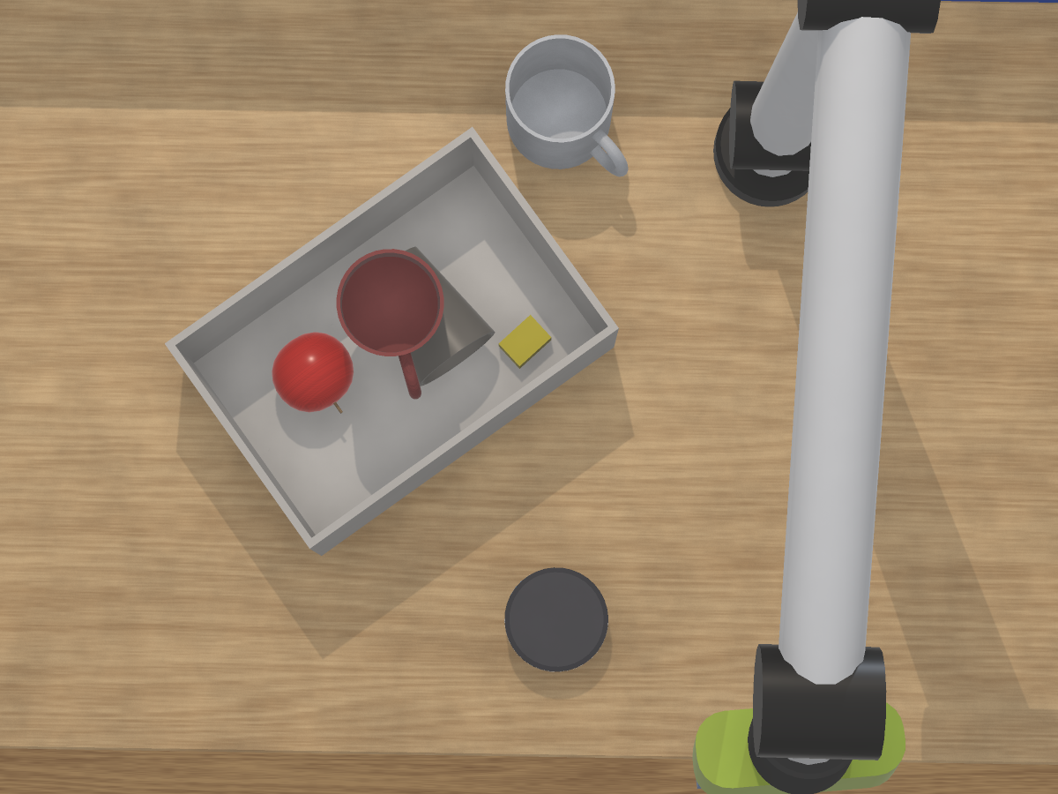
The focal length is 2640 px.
[request] Please report the distance between the lens and the mug @ (562, 104).
[reply] 2.23 metres
[request] Depth reading at the block @ (525, 341)?
[reply] 2.19 metres
[request] Tell me if the can @ (556, 619) is beyond 3 metres from the camera. Write 1 for yes and 0 for no.
[reply] 0
[request] From where this photo was taken, how far away is the spot at (411, 220)?
[reply] 2.22 metres
[request] Camera-wise, the spot at (346, 488) or the spot at (881, 50), which is closer?
[reply] the spot at (881, 50)
